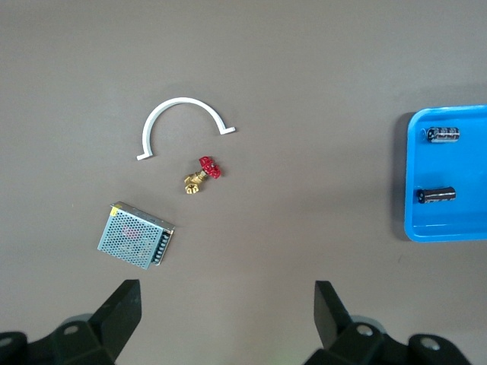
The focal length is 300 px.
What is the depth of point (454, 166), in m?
0.592
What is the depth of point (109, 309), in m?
0.120
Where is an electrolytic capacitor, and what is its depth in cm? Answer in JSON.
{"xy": [427, 195], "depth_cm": 57.3}
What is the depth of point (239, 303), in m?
0.651
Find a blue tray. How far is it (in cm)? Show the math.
Location: (457, 163)
Opposite edges: (445, 107), (445, 240)
Size in the image = 240 - 107 = 133 px
Physical size ≈ 26.1 cm
Depth = focal length * physical size / size in the image = 300 * 26.1 / 133 = 58.9 cm
